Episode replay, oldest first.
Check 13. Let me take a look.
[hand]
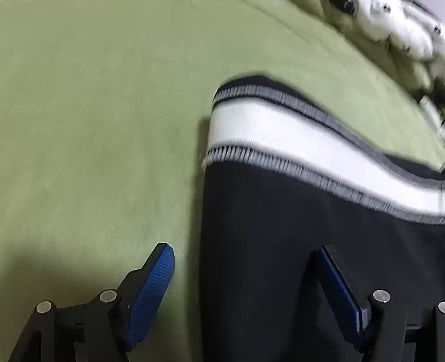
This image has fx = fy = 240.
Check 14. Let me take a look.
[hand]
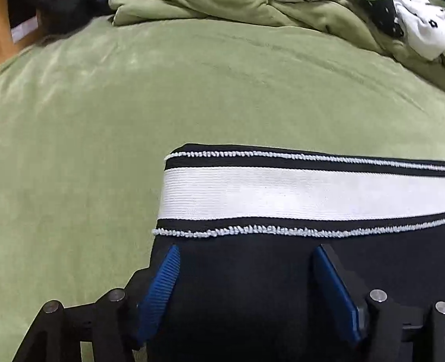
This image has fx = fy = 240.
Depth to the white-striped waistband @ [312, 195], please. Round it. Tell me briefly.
Looks like 11 cm.
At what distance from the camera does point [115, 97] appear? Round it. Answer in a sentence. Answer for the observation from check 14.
I'd say 26 cm.
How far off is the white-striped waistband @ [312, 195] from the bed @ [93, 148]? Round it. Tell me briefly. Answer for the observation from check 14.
About 19 cm apart.
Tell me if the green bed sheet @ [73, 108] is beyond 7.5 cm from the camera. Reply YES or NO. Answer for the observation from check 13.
YES
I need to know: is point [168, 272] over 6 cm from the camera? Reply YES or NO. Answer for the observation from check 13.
YES
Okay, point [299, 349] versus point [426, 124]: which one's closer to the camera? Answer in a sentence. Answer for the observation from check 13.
That's point [299, 349].
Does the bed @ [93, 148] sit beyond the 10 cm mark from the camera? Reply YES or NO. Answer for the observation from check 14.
YES
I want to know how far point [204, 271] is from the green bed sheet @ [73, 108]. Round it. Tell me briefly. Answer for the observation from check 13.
Close to 12 cm.
